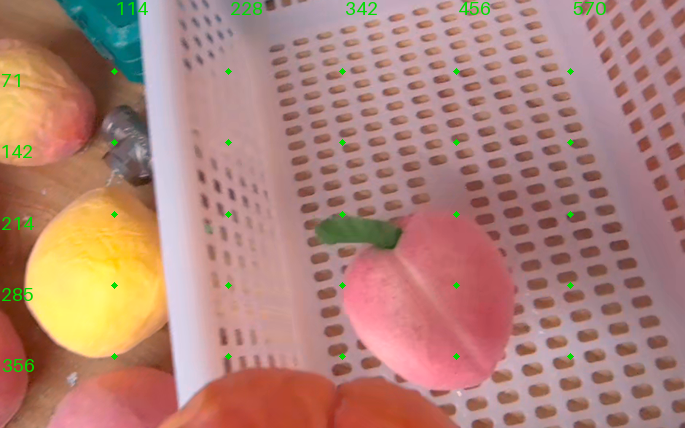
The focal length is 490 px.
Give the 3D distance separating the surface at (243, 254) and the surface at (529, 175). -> 175mm
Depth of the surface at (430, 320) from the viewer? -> 204mm
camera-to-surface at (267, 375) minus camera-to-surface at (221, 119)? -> -161mm
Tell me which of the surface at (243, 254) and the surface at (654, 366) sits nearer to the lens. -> The surface at (243, 254)
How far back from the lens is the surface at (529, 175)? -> 296mm
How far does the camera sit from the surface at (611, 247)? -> 278mm
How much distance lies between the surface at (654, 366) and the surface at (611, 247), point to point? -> 58mm
